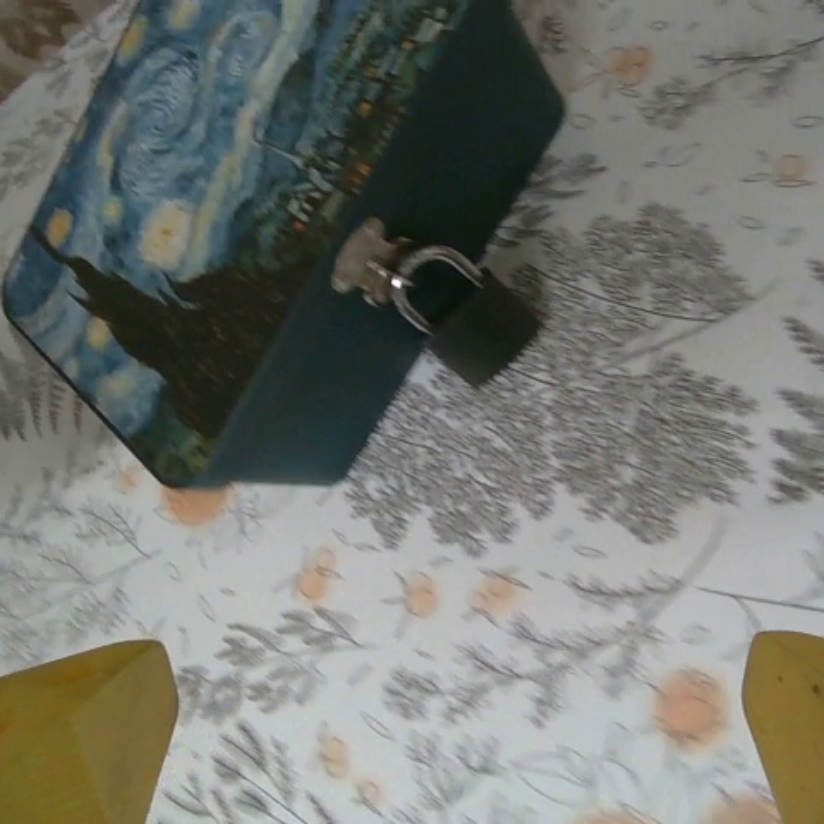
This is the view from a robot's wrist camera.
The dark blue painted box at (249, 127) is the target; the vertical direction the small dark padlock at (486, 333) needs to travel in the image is up.
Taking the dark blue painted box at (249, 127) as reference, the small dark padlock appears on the right side in the photo.
